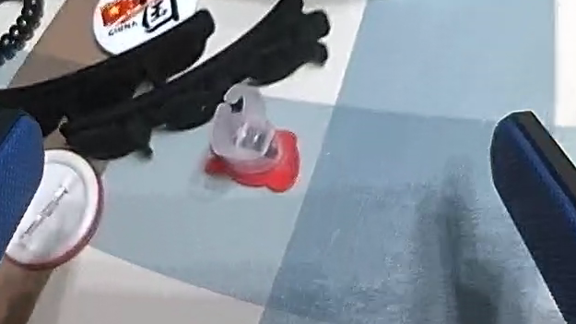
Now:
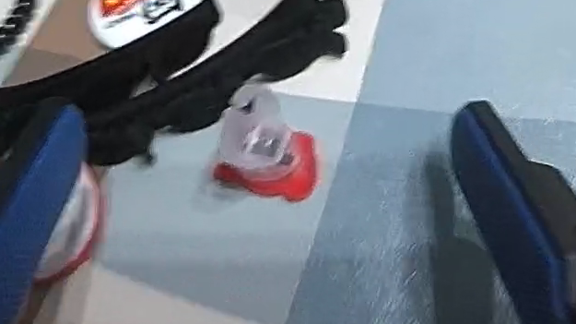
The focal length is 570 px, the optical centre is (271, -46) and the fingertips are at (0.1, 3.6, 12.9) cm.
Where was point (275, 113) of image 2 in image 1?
[261, 113]
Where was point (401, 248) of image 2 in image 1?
[376, 236]
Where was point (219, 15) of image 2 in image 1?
[213, 25]
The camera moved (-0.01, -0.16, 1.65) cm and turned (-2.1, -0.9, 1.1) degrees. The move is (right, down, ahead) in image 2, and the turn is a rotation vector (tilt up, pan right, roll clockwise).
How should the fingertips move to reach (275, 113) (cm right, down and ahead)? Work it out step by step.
Match in image 1: (261, 113)
Lens distortion: small
Without the rotation = (261, 113) rotated by (2.1, 0.9, -1.1) degrees = (273, 91)
Parallax in y = 91 - 113 = -22 px
Pixels from centre = 91 - (-46) = 137 px
Depth = (focal length · move down - pixels from centre · move ahead) / parallax = (570 · (-0.16) - 137 · 1.65) / (-22) = (-91.2 - 226.05) / (-22) = -317.25 / (-22) = 14.4 cm
Right of the camera = (x - centre x) · depth / focal length = (275 - 271) · 14.4 / 570 = 0.1 cm
Down from the camera = (y - centre y) · depth / focal length = (113 - (-46)) · 14.4 / 570 = 4.0 cm
Offset = (right, down, depth) - fingertips = (0.1, 4.0, 14.4) - (0.1, 3.6, 12.9) = (0.0, 0.4, 1.5) cm
Between the fingers? maybe
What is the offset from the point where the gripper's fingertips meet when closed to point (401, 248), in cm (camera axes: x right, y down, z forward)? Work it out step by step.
Match in image 1: (376, 236)
Lens distortion: too large to triangulate
Estimated depth ≈ 11.4 cm
Right of the camera ≈ 2.9 cm
Down from the camera ≈ 6.6 cm
Offset = (right, down, depth) - fingertips = (2.9, 6.6, 11.4) - (0.1, 3.6, 12.9) = (2.8, 3.0, -1.5) cm
Between the fingers? no
